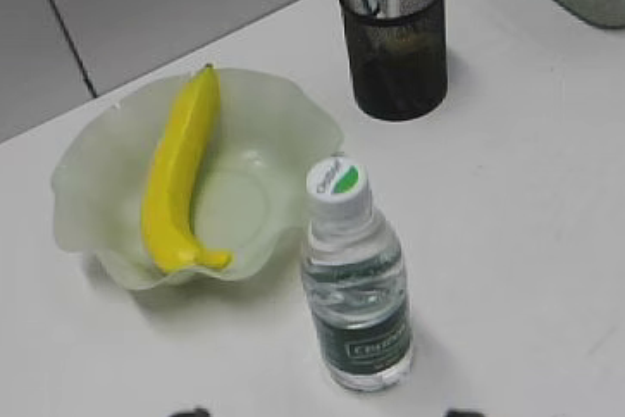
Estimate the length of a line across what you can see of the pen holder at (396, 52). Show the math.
True size ≈ 7.5 cm
Edge pixels: (346, 37), (445, 37)
Size in the image = 445 - 346 = 99 px
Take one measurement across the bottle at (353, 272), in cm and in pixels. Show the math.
True size ≈ 5.6 cm
Edge pixels: (303, 283), (402, 263)
Size in the image = √((402 - 303)² + (283 - 263)²) = 101 px
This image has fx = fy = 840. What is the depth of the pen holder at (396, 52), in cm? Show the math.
Depth = focal length × true size / size in the image = 840 × 7.5 / 99 = 63.6 cm
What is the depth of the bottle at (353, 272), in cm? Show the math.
Depth = focal length × true size / size in the image = 840 × 5.6 / 101 = 46.6 cm
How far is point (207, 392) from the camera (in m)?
0.56
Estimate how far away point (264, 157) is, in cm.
68.4
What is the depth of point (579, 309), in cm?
55.4
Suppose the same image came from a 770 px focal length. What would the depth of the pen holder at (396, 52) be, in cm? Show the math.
Depth = focal length × true size / size in the image = 770 × 7.5 / 99 = 58.3 cm
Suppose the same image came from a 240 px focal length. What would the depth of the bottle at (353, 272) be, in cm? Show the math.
Depth = focal length × true size / size in the image = 240 × 5.6 / 101 = 13.3 cm
